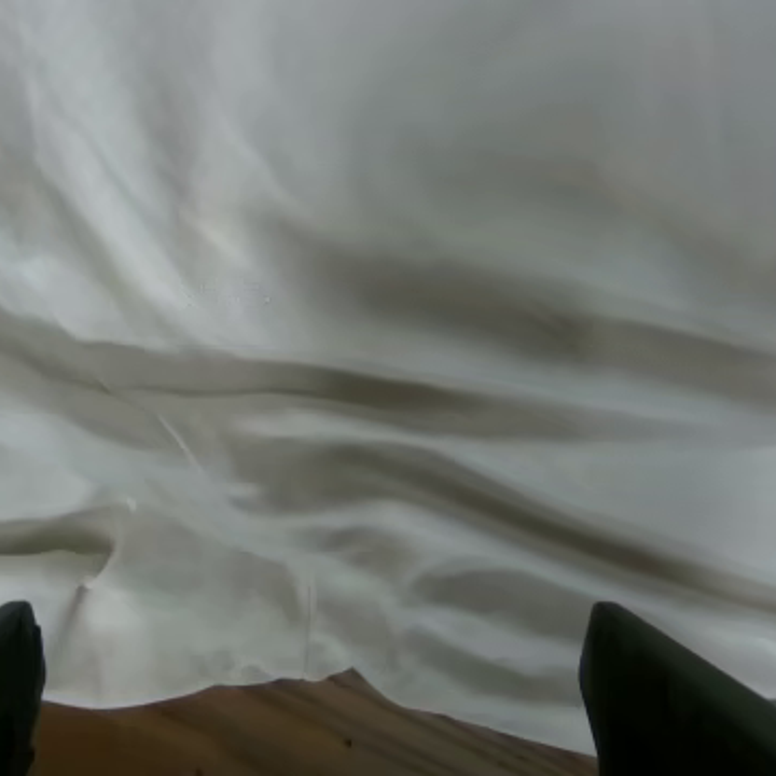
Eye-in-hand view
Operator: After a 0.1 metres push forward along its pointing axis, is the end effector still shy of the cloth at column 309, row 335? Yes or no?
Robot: No
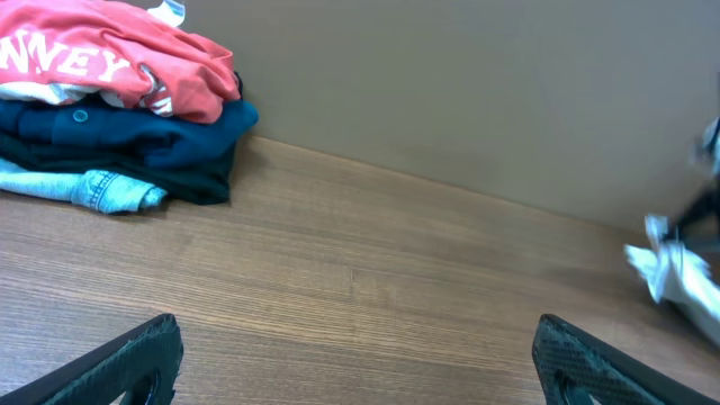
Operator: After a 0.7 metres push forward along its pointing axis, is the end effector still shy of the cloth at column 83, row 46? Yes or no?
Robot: No
